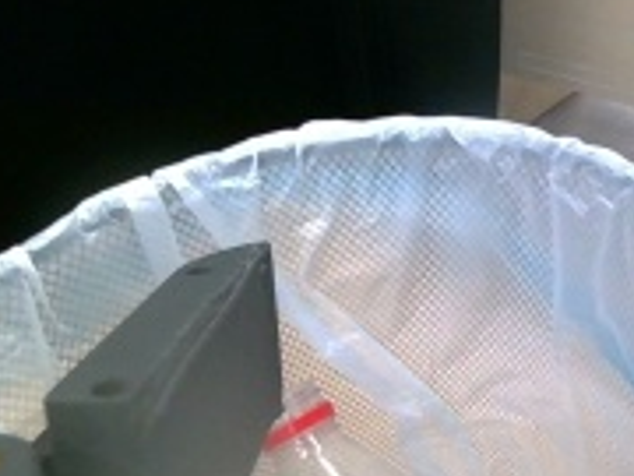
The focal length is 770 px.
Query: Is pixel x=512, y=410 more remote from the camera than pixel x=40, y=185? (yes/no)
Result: no
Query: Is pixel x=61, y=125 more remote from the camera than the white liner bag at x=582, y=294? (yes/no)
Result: yes
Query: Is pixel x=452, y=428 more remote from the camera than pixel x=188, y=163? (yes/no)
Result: yes
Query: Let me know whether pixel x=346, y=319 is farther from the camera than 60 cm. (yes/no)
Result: no
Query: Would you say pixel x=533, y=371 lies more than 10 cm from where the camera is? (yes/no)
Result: yes
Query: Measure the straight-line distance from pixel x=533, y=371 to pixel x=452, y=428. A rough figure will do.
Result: 5 cm
